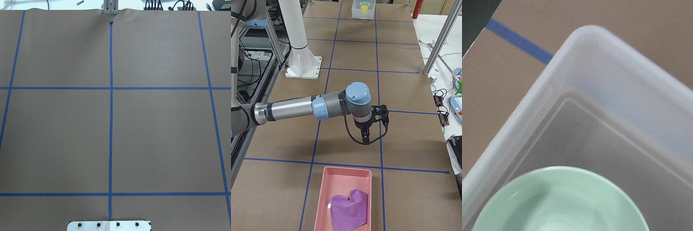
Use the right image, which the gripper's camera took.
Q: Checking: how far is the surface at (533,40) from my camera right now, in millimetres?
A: 330 mm
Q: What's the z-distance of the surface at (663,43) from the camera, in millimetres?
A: 347 mm
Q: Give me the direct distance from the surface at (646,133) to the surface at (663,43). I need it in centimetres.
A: 8.4 cm
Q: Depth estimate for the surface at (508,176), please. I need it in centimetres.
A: 30.1 cm
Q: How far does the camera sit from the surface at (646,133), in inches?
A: 12.7 in
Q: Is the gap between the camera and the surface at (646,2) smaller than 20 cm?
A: Nope
